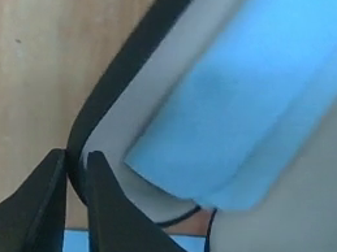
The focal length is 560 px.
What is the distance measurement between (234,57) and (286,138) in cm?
2.8

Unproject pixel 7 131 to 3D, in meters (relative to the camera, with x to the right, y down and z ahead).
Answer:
(-0.047, 0.002, 0.159)

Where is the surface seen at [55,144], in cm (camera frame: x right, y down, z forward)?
(-3.4, 0.6, 16.5)

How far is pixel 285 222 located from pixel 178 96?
0.044 m

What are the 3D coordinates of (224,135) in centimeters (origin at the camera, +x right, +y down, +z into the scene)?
(1.4, 0.2, 15.3)

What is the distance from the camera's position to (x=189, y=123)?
0.150 m

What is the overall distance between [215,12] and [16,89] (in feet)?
0.196

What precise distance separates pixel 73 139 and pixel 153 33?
0.113ft

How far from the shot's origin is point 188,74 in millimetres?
145

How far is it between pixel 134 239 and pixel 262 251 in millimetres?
74

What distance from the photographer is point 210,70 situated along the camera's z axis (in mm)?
146

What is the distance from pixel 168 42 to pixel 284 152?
45 millimetres

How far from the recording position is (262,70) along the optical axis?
5.85 inches

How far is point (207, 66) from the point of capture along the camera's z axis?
145 millimetres

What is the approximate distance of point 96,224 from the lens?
9.6 cm

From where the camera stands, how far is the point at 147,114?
0.146m

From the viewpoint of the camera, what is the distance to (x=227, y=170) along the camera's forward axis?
0.156 metres

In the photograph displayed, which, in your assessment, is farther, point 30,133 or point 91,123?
point 30,133

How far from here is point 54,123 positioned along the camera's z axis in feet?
0.536
